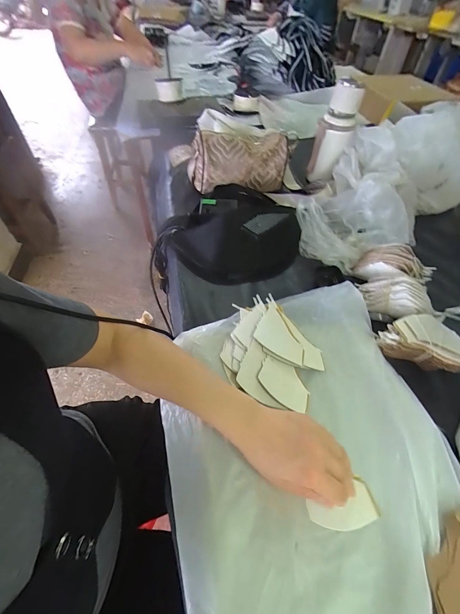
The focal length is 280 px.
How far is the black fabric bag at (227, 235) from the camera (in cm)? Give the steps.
Edge pixels: (160, 233), (300, 233)
Physical size ≈ 28.2 cm
Size in the image = 300 − 160 = 140 px
Depth = focal length × physical size ÷ size in the image = 280 × 28.2 ÷ 140 = 56.4 cm
